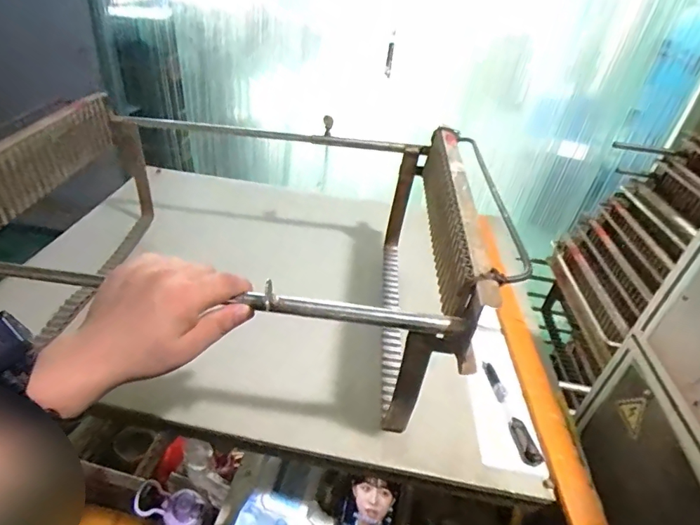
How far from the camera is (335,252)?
30.56 inches

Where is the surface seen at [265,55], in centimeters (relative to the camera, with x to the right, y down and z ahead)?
(-27.1, -65.8, 134.6)

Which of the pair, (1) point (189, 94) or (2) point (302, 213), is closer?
(2) point (302, 213)

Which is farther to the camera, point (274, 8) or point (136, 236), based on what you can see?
point (274, 8)

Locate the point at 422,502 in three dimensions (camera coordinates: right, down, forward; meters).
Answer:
(0.101, 0.344, 0.630)

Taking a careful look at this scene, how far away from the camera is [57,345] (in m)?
0.296

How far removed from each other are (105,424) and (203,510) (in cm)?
30.6

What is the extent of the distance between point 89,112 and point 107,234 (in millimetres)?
295

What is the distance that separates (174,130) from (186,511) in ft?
3.840

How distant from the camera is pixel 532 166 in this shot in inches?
59.72

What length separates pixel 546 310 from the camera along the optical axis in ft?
3.536

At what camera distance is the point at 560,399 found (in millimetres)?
537

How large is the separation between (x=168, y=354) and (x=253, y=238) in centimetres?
42.6

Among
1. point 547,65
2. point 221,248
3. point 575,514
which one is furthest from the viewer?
point 547,65

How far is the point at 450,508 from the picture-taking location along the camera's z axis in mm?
638

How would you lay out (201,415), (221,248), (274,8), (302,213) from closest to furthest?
(201,415) < (221,248) < (302,213) < (274,8)

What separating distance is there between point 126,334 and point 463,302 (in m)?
0.272

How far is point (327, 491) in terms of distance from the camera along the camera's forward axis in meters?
0.633

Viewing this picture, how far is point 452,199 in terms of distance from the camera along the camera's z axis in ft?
1.534

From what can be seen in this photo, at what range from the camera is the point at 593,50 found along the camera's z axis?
1370 millimetres

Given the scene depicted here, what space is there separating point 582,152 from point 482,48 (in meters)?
0.462

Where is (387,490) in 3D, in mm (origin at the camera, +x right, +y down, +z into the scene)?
(50, 317, 605)

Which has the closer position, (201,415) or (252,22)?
(201,415)
